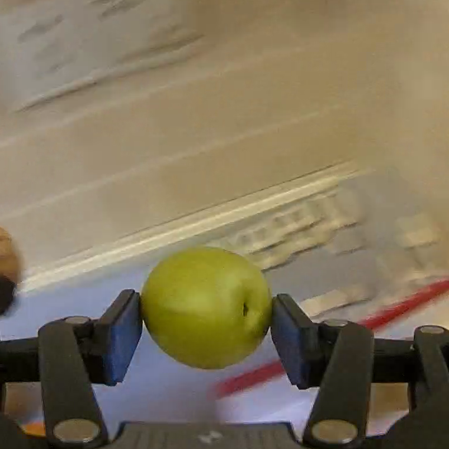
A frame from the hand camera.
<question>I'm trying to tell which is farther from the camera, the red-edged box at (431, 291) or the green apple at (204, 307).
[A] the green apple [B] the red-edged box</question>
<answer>[B] the red-edged box</answer>
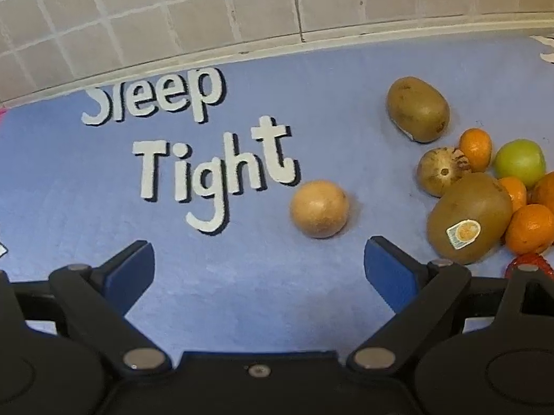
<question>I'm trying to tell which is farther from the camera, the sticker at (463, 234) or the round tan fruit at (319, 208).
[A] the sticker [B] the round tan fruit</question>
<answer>[B] the round tan fruit</answer>
